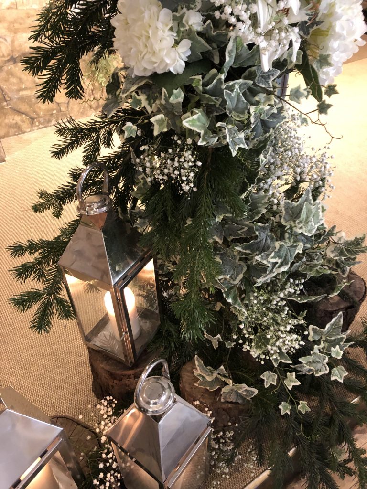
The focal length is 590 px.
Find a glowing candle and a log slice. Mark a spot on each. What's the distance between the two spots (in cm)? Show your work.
Glowing candle: pixel (132, 312), depth ≈ 112.0 cm
Log slice: pixel (116, 374), depth ≈ 120.1 cm
Difference in the image plane ≈ 14.2 cm
Depth difference = 120.1 − 112.0 = 8.1 cm
Distance = √(difference in the image plane² + depth difference²) = √(14.2² + 8.1²) = 16.3 cm
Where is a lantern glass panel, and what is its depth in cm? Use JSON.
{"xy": [142, 306], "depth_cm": 117.0}
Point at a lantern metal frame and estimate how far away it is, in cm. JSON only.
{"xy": [105, 260], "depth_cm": 99.8}
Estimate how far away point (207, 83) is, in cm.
84.9
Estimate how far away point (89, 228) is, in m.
1.002
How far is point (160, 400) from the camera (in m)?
0.944
